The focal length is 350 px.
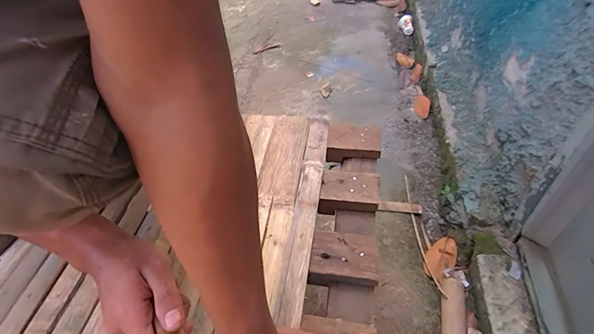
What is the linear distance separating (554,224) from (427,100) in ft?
2.484

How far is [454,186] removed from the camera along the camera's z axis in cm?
95.8

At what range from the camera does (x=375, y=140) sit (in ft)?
1.850

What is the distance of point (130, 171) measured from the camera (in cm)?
22.7

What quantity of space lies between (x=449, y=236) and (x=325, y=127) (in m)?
0.562

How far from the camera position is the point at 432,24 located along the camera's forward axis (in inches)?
61.86

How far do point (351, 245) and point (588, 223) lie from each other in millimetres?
422

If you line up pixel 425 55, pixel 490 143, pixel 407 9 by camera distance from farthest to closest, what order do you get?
1. pixel 407 9
2. pixel 425 55
3. pixel 490 143

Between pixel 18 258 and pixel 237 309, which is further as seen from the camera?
pixel 18 258

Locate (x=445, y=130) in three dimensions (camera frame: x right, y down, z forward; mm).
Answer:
(471, -115, 1112)

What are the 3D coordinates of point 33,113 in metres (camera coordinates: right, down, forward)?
(-0.126, -0.026, 0.167)

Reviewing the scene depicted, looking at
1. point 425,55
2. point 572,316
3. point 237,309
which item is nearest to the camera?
point 237,309

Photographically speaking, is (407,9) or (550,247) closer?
(550,247)

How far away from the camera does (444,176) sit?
106.0 centimetres

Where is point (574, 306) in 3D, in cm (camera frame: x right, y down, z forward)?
(46.7, 23.5, 58.8)

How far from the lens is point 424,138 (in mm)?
1214

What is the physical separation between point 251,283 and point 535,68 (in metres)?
0.796

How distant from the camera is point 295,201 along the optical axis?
475mm

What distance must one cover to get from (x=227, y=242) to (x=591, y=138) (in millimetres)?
645

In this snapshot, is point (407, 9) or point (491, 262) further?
point (407, 9)

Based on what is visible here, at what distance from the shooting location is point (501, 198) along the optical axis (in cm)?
86.2

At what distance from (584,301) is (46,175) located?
0.741 meters

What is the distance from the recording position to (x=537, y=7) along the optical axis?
76.4cm
